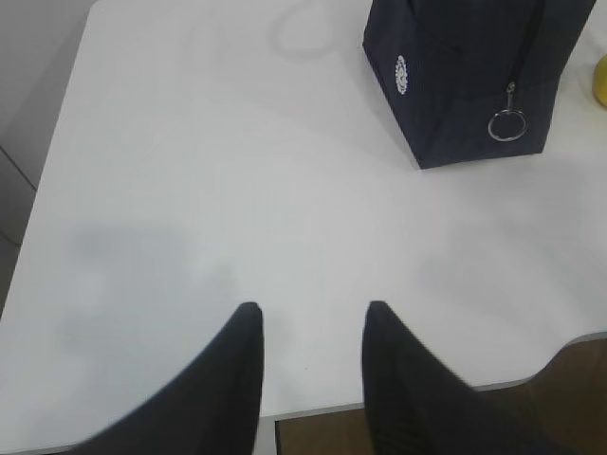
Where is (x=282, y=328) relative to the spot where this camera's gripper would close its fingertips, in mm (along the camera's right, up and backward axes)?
(-19, -52, -230)

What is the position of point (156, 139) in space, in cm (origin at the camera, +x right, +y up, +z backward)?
(-14.8, 7.3, -47.2)

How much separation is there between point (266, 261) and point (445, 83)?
7.92 inches

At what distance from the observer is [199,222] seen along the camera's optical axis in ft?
1.34

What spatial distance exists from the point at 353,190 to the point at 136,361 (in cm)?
22.7

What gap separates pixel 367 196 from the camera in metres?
0.42

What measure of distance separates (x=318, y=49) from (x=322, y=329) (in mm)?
344

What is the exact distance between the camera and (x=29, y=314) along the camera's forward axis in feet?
1.20

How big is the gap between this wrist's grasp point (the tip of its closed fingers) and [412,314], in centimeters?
24.9

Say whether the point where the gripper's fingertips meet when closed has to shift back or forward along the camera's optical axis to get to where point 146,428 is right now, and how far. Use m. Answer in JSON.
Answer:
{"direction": "back", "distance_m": 0.053}

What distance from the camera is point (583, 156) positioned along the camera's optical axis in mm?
438

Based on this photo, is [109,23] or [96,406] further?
[109,23]

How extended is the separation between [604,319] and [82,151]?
0.48 m

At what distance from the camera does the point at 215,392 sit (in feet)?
0.25

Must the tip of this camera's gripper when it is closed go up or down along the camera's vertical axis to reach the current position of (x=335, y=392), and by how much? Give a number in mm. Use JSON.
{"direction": "down", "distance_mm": 89}

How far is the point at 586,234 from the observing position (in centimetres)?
38.9

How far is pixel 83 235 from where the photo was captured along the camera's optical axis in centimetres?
40.6

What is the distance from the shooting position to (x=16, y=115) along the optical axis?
0.65 meters

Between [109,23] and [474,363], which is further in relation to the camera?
[109,23]

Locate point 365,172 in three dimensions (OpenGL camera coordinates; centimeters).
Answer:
(5.8, 3.7, -43.7)

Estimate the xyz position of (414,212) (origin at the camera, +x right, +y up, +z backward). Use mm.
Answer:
(97, -1, -408)

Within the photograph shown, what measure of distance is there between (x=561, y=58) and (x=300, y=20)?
0.33 meters

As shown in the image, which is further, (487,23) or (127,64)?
(127,64)

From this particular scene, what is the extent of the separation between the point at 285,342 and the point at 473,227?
18.6 centimetres

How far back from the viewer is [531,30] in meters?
0.34
